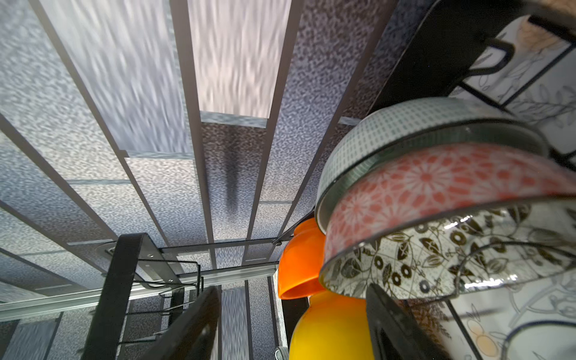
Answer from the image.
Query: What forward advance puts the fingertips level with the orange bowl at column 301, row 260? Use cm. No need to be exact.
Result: approx. 7 centimeters
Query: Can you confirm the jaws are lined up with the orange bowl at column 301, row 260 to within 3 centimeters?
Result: no
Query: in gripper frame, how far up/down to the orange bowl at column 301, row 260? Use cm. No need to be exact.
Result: down 5 centimeters
